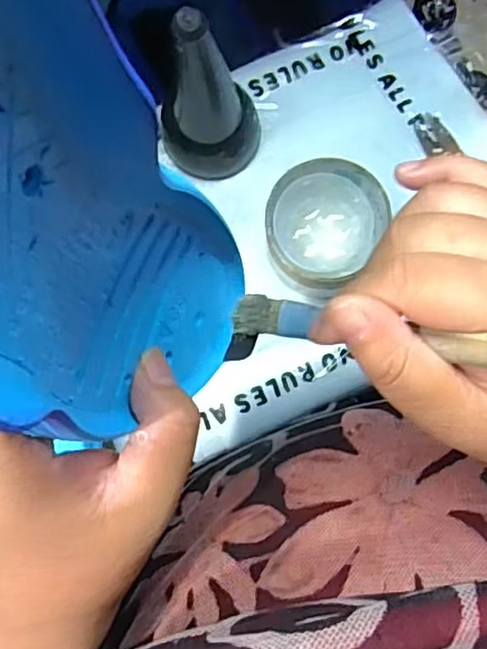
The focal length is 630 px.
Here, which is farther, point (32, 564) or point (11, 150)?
point (32, 564)

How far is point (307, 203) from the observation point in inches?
17.48

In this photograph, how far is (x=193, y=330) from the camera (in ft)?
0.839

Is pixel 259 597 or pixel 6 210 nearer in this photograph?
pixel 6 210

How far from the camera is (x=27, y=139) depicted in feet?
0.410

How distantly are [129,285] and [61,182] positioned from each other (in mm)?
68

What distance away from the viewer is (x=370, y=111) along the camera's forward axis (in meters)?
0.472

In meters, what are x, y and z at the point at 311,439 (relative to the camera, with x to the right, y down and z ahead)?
(0.036, 0.060, 0.331)

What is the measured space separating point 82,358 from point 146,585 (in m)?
0.157

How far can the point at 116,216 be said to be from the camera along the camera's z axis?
0.179 meters

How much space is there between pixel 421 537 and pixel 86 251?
17.7 centimetres

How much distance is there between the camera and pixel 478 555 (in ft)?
0.800

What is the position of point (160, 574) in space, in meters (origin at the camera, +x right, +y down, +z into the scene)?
(-0.037, 0.116, 0.298)

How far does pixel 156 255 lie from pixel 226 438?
250mm

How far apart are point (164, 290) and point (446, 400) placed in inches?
4.16

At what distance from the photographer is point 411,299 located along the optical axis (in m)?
0.193

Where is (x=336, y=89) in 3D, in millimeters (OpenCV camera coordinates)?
(71, -177, 474)

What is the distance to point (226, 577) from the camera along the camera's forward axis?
267 millimetres

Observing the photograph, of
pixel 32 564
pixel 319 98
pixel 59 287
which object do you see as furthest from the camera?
pixel 319 98

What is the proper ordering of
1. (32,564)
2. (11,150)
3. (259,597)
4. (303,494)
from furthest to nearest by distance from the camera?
(303,494), (259,597), (32,564), (11,150)

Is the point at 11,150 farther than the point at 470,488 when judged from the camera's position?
No

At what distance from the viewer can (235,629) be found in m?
0.200
